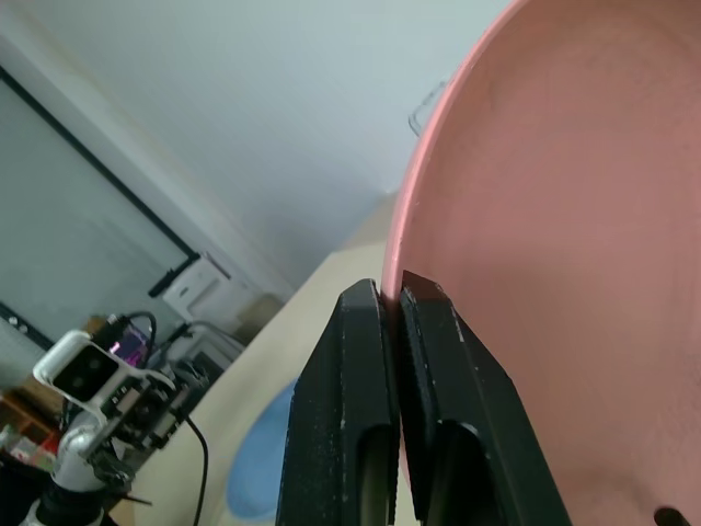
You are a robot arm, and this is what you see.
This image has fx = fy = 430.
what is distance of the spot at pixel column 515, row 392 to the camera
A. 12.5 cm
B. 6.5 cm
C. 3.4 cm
B.
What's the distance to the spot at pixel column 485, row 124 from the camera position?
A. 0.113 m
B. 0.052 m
A.
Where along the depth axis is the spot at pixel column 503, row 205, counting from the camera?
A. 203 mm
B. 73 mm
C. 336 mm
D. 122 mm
D.
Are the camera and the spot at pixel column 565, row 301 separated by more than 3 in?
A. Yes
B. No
A.
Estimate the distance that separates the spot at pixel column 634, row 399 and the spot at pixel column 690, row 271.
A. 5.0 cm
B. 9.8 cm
A.
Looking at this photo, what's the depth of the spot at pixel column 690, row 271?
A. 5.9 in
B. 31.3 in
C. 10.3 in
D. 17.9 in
A.
